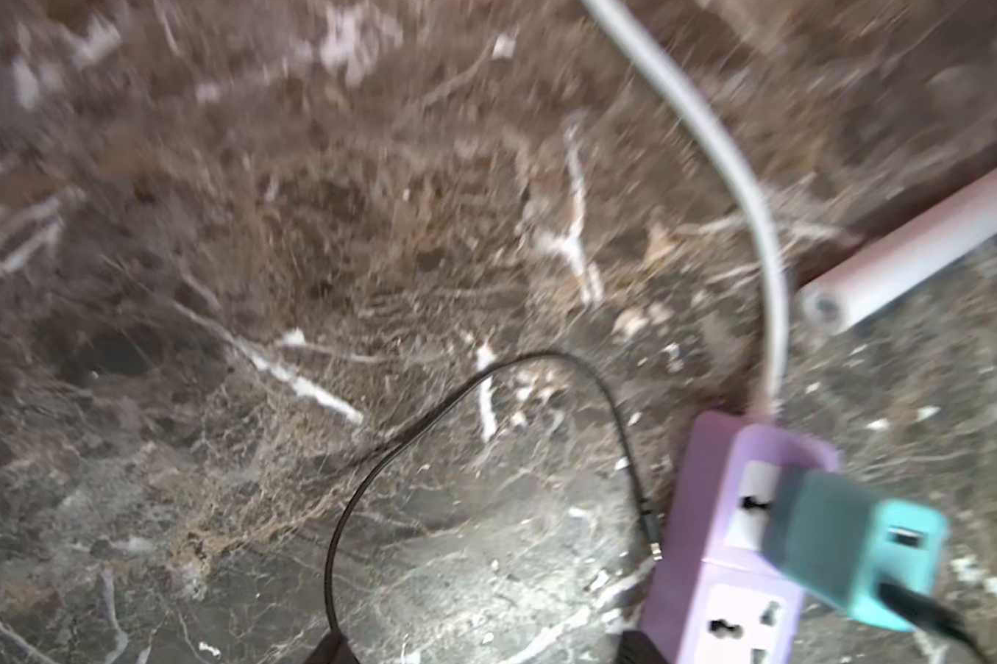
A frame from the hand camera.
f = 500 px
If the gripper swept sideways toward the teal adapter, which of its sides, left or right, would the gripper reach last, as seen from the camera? right
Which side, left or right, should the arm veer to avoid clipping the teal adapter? left
